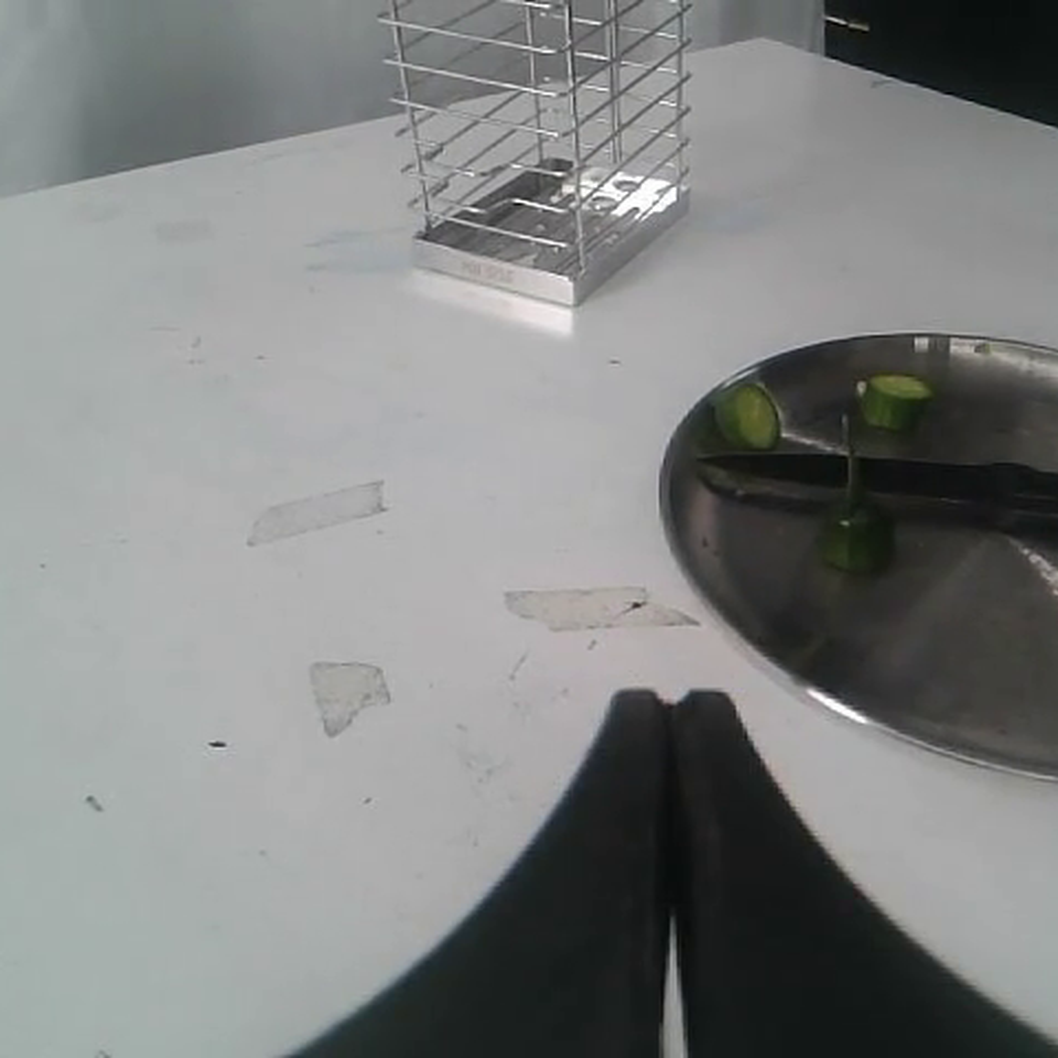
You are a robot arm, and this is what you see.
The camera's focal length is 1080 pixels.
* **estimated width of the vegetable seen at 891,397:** 1 inch
